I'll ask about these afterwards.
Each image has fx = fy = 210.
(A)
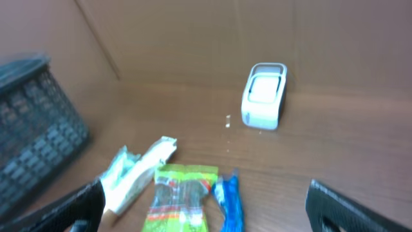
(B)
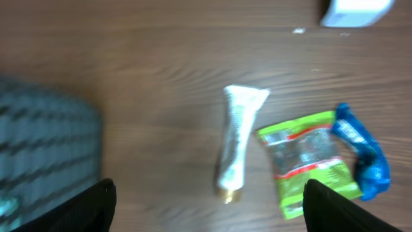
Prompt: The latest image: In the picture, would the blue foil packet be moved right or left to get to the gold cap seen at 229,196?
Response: left

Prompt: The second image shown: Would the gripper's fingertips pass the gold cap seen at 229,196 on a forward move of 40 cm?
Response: yes

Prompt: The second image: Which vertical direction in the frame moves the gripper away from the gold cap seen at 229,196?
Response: up

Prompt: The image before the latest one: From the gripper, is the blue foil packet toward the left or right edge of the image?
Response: right

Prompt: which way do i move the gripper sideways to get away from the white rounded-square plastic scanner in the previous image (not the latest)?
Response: left

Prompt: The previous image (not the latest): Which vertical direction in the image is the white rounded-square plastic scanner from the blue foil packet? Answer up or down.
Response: up

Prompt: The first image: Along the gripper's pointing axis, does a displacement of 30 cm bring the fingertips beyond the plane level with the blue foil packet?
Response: yes

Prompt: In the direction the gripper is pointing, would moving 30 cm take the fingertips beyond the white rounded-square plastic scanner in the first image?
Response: no

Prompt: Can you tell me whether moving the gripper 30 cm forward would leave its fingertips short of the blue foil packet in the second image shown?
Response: no

